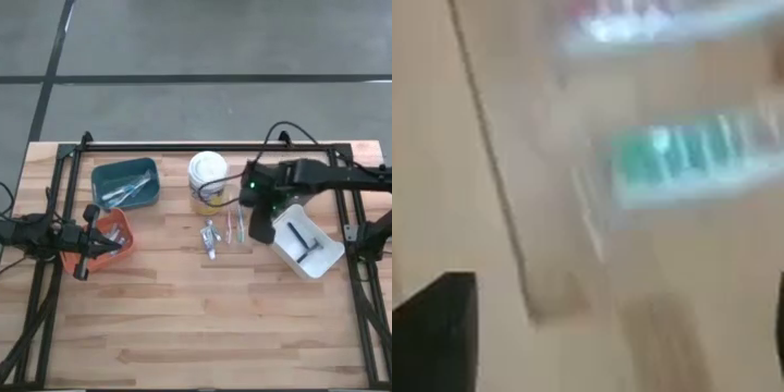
estimated 3D distance, the spot at pixel <432, 320> to the spot at pixel <605, 247>: 139 millimeters
which nearer the spot at pixel <417, 388> vs the spot at pixel <639, 118>: the spot at pixel <417, 388>
the spot at pixel <605, 257> depth (from camera): 226 millimeters
line length the spot at pixel <542, 283> to the spot at pixel <639, 118>: 51 millimeters
the spot at pixel <576, 108> z-depth: 225 millimeters
straight-line distance the spot at pixel <576, 108> to the spot at pixel <605, 257>: 40 millimeters
camera range to the spot at pixel <432, 320>: 89 millimeters
the spot at pixel <605, 247> range from camera: 226 millimeters
